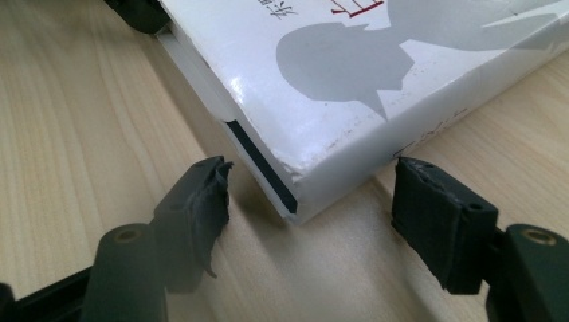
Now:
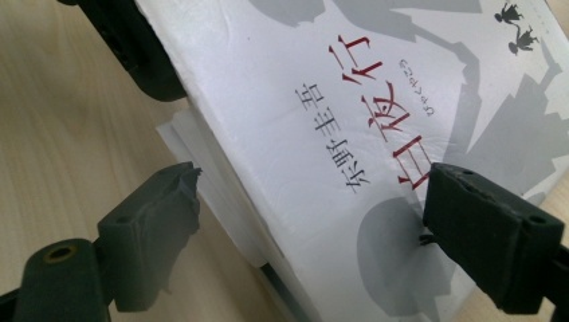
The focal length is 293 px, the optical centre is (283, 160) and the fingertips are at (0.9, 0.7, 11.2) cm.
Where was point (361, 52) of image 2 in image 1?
out of view
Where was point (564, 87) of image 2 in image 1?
out of view
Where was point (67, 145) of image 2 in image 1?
[60, 59]
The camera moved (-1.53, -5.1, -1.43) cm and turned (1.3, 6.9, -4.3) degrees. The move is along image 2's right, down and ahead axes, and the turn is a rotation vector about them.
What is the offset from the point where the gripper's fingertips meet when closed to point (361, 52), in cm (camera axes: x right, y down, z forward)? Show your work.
Match in image 1: out of view, so can't triangulate
Depth ≈ 10.5 cm
Right of the camera = (x − centre x) × depth / focal length = (361 − 283) × 10.5 / 293 = 2.8 cm
Down from the camera = (y − centre y) × depth / focal length = (52 − 160) × 10.5 / 293 = -3.9 cm
From the fingertips = (right, down, depth) − fingertips = (2.8, -3.9, 10.5) − (0.9, 0.7, 11.2) = (1.9, -4.6, -0.7) cm
Between the fingers? no
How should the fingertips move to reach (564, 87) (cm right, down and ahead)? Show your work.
Match in image 1: out of view, so can't triangulate
Depth ≈ 15.4 cm
Right of the camera = (x − centre x) × depth / focal length = (564 − 283) × 15.4 / 293 = 14.8 cm
Down from the camera = (y − centre y) × depth / focal length = (87 − 160) × 15.4 / 293 = -3.8 cm
From the fingertips = (right, down, depth) − fingertips = (14.8, -3.8, 15.4) − (0.9, 0.7, 11.2) = (13.9, -4.5, 4.2) cm
Between the fingers? no
